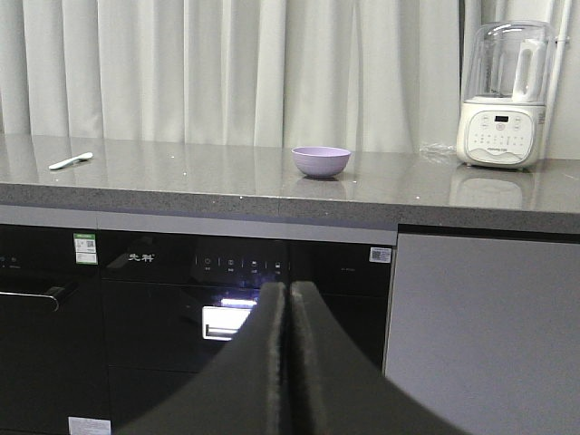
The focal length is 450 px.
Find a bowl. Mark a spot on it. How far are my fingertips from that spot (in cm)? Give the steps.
Where the fingertips would meet: pixel (290, 316), depth ≈ 12.0 cm
Bowl: pixel (319, 162), depth ≈ 96.5 cm
Ahead = object depth - fingertip depth = 96.5 - 12.0 = 84.5 cm
Right of the fingertips ≈ 6.2 cm
Down from the fingertips ≈ -11.7 cm
Total distance = √(ahead² + right² + down²) = √(84.5² + 6.2² + (-11.7)²) = 85.5 cm
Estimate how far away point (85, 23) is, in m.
1.418
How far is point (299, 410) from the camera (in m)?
0.090
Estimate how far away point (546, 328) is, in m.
0.880
